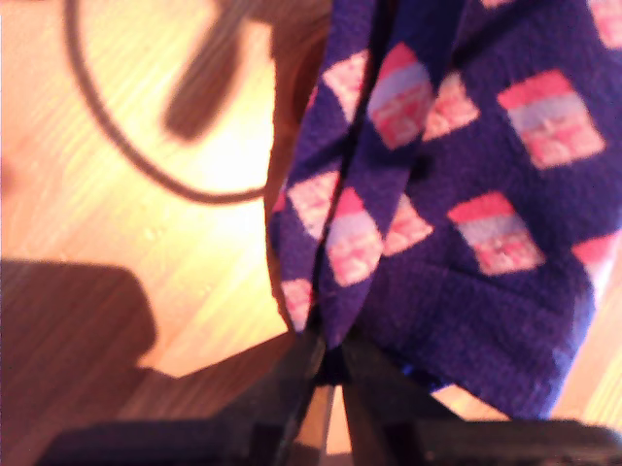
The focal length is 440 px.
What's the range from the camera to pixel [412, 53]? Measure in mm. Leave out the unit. 117
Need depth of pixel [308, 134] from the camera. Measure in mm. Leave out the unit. 124
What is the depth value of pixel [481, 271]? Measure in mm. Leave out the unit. 125
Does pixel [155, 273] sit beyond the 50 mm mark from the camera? yes
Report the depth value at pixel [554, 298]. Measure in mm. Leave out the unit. 117
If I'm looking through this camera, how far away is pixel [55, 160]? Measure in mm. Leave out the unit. 110
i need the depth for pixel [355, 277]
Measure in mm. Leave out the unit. 121
